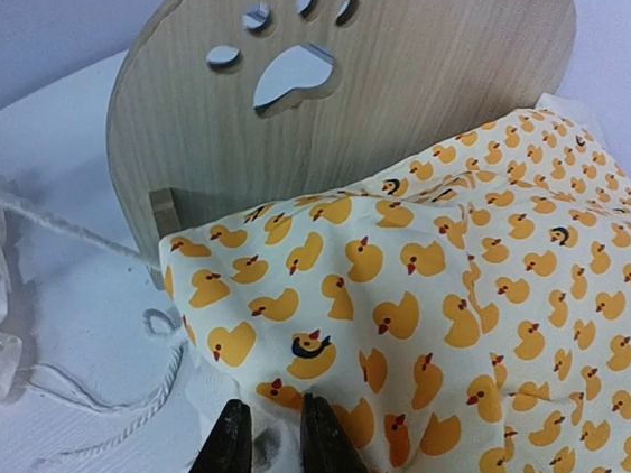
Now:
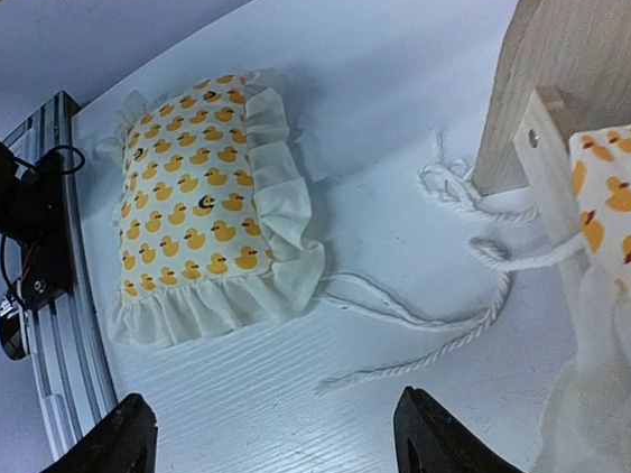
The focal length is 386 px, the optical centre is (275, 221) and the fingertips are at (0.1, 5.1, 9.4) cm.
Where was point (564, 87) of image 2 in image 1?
[183, 187]
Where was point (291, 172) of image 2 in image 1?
[3, 273]
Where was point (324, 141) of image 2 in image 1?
[36, 245]
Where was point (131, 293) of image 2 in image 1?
out of view
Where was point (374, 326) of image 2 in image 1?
[67, 413]
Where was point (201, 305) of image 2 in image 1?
out of view
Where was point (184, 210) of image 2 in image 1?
out of view
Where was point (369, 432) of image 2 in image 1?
out of view
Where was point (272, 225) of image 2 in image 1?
out of view
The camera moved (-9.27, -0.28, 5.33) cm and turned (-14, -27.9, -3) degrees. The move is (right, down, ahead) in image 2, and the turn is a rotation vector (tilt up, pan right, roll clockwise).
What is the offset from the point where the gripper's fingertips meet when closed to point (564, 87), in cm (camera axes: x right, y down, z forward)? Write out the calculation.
Same point in image 1: (183, 187)
Lens distortion: too large to triangulate
Estimated depth ~ 15.0 cm
Right of the camera ~ 14.7 cm
Down from the camera ~ -6.8 cm
Offset = (right, down, depth) - fingertips = (14.7, -6.8, 15.0) - (0.1, 5.1, 9.4) = (14.6, -11.9, 5.6) cm
Between the fingers? no
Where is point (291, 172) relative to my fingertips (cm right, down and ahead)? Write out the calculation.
Same point in image 1: (3, 273)
Lens distortion: too large to triangulate
Estimated depth ~ 30.6 cm
Right of the camera = (x - centre x) * depth / focal length = (291 - 275) * 30.6 / 386 = 1.3 cm
Down from the camera = (y - centre y) * depth / focal length = (172 - 221) * 30.6 / 386 = -3.9 cm
Offset = (right, down, depth) - fingertips = (1.3, -3.9, 30.6) - (0.1, 5.1, 9.4) = (1.2, -9.0, 21.2) cm
Between the fingers? no
